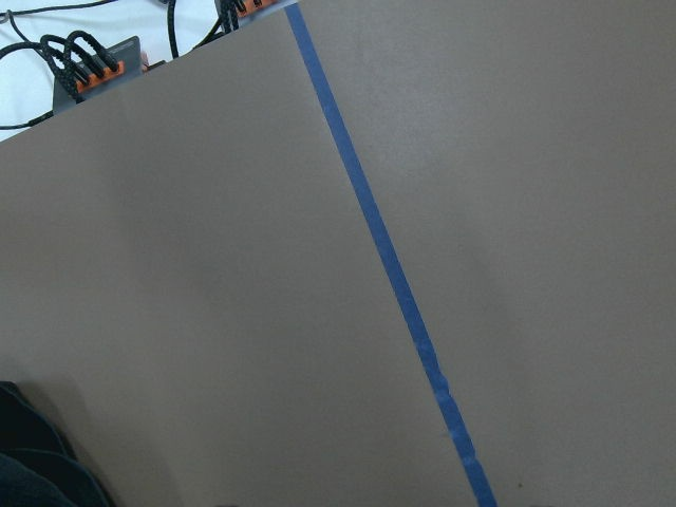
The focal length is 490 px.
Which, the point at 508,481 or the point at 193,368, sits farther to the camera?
the point at 193,368

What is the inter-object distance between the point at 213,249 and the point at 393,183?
12.8 centimetres

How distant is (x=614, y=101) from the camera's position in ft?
1.00

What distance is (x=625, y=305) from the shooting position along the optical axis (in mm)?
283

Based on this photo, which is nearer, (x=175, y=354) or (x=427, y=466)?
(x=427, y=466)

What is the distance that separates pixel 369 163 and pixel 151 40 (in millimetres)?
296

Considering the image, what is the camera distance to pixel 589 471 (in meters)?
0.27

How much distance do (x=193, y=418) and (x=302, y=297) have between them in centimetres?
10.4

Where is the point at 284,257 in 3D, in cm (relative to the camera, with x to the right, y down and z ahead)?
(-3.6, 0.3, 32.1)

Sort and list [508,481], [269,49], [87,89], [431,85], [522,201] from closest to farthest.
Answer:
[508,481] → [522,201] → [431,85] → [269,49] → [87,89]

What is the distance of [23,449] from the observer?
31.7 centimetres

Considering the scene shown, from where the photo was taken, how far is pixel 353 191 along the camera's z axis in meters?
0.32

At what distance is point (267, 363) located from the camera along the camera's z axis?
311 mm

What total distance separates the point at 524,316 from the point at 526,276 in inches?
0.95

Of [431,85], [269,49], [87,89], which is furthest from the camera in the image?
[87,89]

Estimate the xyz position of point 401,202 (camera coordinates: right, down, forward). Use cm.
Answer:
(4.0, -3.2, 31.4)

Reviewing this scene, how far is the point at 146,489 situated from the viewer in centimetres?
30.8

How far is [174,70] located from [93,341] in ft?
0.66

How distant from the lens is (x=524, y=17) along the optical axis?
0.32 meters

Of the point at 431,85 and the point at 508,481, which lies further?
the point at 431,85

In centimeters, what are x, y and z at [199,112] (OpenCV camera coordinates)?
(-10.0, -9.9, 34.8)

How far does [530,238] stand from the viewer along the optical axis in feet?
0.98

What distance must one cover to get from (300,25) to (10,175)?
243 mm
